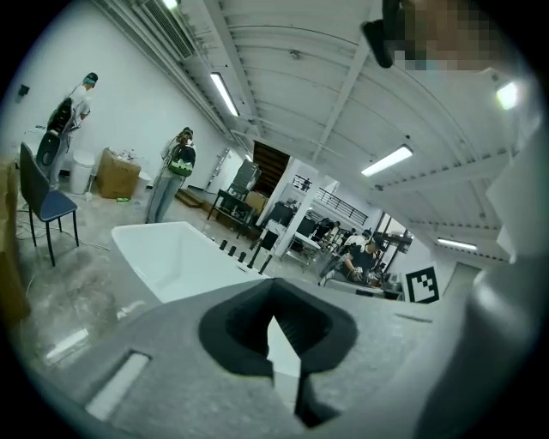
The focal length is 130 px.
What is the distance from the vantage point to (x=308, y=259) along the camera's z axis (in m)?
3.691

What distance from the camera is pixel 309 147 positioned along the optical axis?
120.28 inches

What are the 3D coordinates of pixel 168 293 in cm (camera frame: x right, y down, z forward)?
(-89.7, 65.2, 82.2)

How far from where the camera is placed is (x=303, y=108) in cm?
186.6

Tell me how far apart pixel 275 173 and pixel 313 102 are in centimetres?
301.6

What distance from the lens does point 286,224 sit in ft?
12.120

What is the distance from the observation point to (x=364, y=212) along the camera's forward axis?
303.79 inches

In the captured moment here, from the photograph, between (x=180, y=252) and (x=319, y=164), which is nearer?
(x=180, y=252)

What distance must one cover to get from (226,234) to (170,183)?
1754 mm

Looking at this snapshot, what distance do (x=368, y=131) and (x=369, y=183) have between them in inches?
75.04

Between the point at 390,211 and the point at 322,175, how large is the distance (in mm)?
2458

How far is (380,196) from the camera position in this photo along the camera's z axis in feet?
10.527

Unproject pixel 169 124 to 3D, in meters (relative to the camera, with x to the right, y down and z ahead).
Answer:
(-2.459, -2.177, 2.146)

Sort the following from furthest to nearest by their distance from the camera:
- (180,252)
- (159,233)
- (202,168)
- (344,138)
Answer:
(202,168) → (344,138) → (180,252) → (159,233)

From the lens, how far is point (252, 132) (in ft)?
11.382

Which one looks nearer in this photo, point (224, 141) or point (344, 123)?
point (344, 123)

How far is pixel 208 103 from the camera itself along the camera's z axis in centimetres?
239.6

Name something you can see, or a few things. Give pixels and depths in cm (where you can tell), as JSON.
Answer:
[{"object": "bathtub", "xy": [171, 256], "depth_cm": 95.3}, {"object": "chair", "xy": [43, 201]}]
